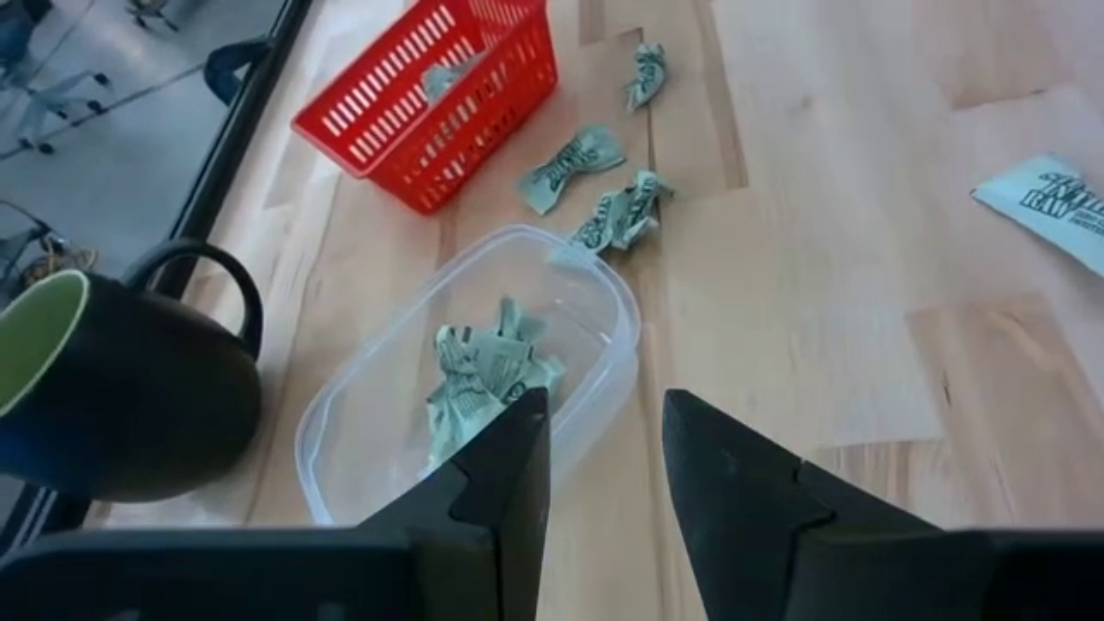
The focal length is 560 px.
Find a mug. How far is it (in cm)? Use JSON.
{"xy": [128, 376], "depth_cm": 24.4}
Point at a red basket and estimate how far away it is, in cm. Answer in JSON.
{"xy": [416, 145], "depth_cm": 30.3}
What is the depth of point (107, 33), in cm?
369.3
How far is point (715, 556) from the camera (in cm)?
8.0
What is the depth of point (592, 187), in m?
0.30
